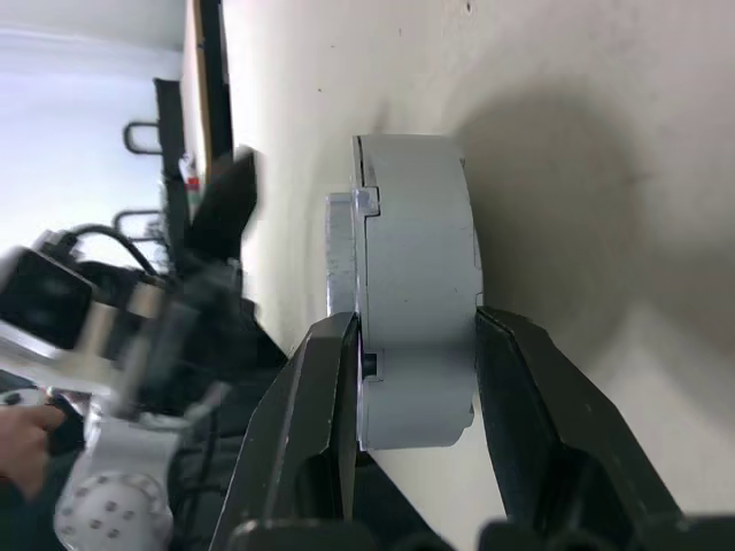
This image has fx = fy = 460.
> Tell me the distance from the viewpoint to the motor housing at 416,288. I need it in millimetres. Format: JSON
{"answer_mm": 92}
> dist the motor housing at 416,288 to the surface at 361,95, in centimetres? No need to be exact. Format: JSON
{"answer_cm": 14}
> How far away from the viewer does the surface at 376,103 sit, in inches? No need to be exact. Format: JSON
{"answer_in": 8}
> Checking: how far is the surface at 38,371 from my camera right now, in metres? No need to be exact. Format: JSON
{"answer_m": 0.18}
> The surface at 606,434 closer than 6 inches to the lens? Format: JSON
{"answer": true}
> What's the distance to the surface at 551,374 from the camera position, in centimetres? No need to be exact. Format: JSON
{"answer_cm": 7}
